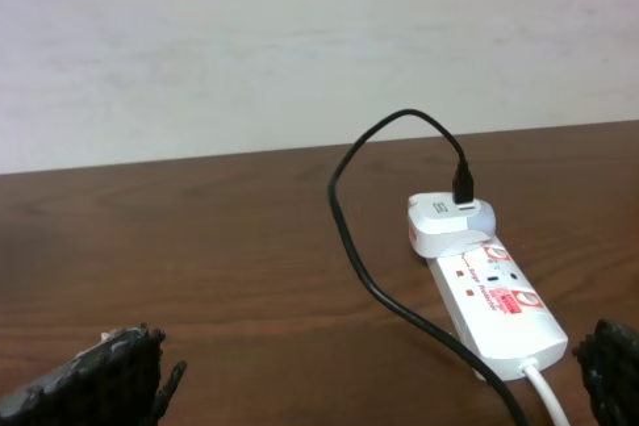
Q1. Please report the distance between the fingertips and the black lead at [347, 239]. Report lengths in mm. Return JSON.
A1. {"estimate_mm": 318}

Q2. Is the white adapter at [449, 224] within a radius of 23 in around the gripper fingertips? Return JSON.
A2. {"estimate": true}

